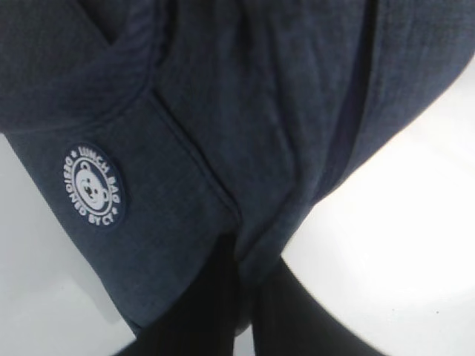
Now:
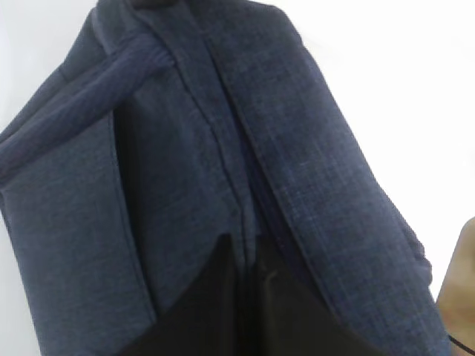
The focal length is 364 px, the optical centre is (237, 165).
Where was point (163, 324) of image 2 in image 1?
on the gripper
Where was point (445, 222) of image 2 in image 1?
out of view
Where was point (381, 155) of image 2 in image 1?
[458, 94]
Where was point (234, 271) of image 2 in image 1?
on the gripper
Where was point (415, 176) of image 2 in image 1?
out of view
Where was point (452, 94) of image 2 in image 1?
out of view
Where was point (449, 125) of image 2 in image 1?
out of view
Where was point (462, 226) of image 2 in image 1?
out of view
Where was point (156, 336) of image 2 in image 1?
on the gripper
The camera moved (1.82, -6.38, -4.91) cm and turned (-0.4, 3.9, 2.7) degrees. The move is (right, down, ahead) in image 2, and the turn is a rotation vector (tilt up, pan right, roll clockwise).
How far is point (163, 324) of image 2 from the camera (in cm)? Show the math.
Match in image 1: it moves with the camera, so can't triangulate
Depth: about 7.1 cm
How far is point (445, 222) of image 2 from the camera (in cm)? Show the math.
Match in image 1: out of view, so can't triangulate
Depth: about 38.6 cm
